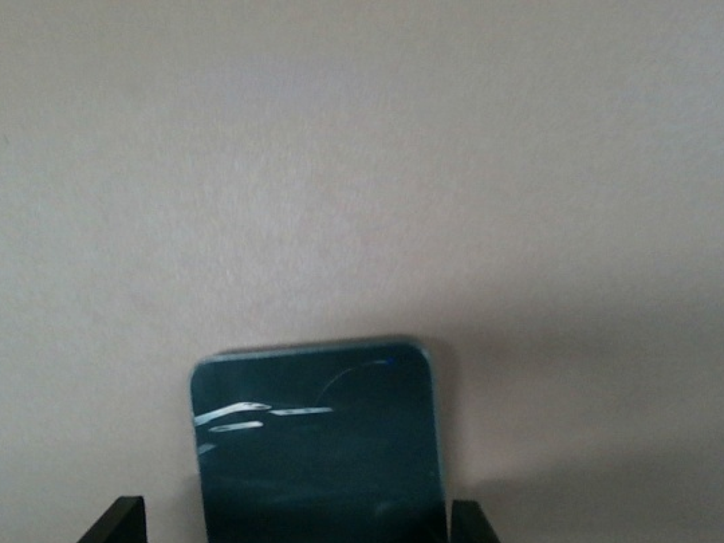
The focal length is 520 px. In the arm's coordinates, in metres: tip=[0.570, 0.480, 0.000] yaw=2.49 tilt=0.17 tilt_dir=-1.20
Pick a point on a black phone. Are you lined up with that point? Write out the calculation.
Black phone: pixel (319, 481)
Going straight down, the gripper lands at: (303, 512)
Gap right in the image: about 0.007 m
Gap up in the image: about 0.011 m
Image right, in the arm's axes = (cos(yaw), sin(yaw)) = (cos(2.49), sin(2.49)) = (-0.795, 0.606)
Image up, in the arm's axes = (-sin(yaw), cos(yaw)) = (-0.606, -0.795)
Move = gap right * image right + gap up * image up = 0.007 * (-0.795, 0.606) + 0.011 * (-0.606, -0.795) = (-0.012, -0.005) m
Goal = tip + move = (0.570, 0.480) + (-0.012, -0.005) = (0.558, 0.475) m
Length of the move = sqrt((-0.012)^2 + (-0.005)^2) = 0.013 m
Lined up (within 0.02 m)? 0.013 < 0.02, so yes
